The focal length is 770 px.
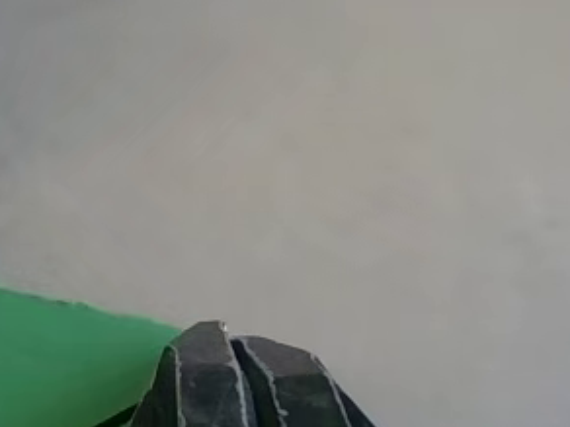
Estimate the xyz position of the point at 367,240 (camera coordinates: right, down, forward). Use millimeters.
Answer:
(13, 4, 121)

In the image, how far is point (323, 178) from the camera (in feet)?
0.42

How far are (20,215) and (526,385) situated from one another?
78 mm

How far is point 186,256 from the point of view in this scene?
0.374 feet

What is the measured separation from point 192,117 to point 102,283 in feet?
0.11

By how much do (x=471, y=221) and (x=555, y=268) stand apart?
14 mm

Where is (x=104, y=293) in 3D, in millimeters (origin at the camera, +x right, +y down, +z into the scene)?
(-26, 12, 108)

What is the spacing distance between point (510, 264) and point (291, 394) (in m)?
0.06

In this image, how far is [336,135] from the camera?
0.13 meters

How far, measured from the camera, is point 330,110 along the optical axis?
0.14 metres

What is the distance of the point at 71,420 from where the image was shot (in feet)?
0.31

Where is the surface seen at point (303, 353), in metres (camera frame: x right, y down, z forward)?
(0.002, 0.015, 0.084)

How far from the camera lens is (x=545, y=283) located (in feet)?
0.40

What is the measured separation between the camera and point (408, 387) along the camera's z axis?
108 millimetres

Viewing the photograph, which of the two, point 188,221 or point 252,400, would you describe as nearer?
point 252,400

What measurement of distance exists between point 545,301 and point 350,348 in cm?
3.2

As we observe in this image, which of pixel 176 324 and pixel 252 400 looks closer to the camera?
pixel 252 400

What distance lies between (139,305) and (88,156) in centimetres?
2.8

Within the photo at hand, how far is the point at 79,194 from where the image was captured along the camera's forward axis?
4.60 inches

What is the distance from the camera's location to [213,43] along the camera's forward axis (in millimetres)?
138
